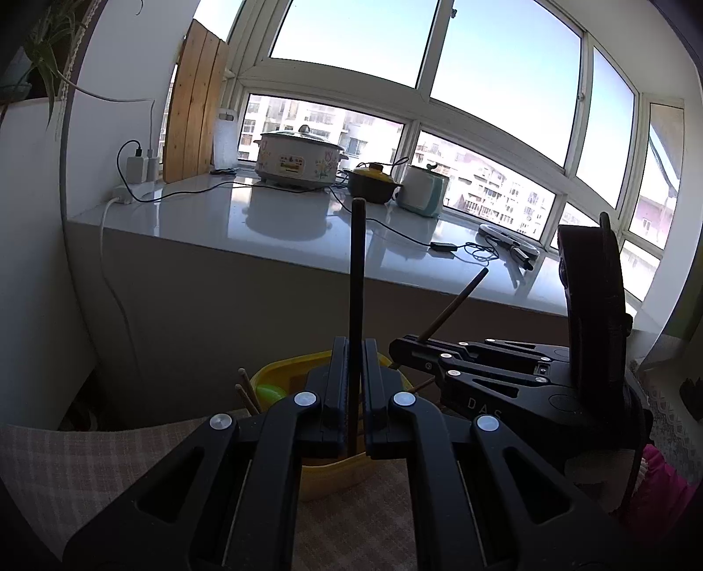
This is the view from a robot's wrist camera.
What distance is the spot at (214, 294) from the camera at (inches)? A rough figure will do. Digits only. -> 12
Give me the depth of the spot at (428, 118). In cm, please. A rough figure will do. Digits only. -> 87
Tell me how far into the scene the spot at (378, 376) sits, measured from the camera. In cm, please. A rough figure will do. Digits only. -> 9
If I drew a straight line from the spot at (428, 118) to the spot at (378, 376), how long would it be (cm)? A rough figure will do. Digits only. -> 104
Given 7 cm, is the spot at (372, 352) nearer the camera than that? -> No
